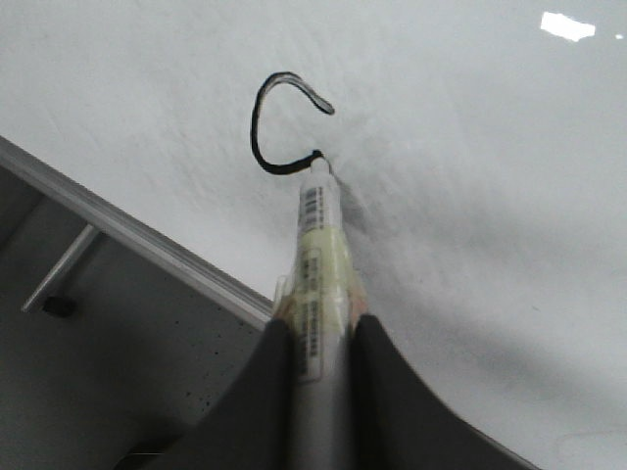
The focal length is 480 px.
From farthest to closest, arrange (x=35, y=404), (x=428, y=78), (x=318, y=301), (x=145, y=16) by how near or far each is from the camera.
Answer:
(x=35, y=404), (x=145, y=16), (x=428, y=78), (x=318, y=301)

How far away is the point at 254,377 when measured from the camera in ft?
0.288

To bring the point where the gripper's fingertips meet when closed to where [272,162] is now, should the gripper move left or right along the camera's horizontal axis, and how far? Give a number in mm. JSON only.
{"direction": "left", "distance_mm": 20}

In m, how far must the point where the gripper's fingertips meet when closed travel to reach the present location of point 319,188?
0.062

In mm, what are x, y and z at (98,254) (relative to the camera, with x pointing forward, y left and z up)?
(1203, 546, -73)

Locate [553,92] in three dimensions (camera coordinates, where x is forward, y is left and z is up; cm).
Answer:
(13.9, -6.8, 3.8)

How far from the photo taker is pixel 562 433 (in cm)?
18.9

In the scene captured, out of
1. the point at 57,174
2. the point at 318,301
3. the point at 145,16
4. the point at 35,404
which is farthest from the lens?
the point at 35,404

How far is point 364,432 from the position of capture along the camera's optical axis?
0.080 meters

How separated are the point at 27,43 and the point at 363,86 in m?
0.185

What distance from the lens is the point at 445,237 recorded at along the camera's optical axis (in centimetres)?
17.7

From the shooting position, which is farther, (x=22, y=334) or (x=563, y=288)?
(x=22, y=334)

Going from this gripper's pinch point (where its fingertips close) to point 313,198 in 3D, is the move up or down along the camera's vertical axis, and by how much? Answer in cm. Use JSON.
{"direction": "up", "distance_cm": 4.1}

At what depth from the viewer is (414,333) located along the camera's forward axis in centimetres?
20.4

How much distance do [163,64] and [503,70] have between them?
140mm

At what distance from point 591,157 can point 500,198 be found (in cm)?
2.9

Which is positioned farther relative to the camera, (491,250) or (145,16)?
(145,16)

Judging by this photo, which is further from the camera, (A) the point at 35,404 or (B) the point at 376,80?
(A) the point at 35,404

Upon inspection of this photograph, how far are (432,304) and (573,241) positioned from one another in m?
0.059

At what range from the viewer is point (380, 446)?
0.222 feet

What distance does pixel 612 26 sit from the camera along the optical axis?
0.412 ft

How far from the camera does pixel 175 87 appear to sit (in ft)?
0.693

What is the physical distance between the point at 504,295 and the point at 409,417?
0.114m

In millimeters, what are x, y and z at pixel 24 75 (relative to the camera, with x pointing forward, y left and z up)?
(258, 156, 79)

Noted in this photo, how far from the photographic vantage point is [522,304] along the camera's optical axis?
0.173 m

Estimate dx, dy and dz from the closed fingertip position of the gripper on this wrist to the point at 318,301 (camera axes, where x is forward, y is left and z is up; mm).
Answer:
(1, 0, 13)

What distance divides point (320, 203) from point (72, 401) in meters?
1.160
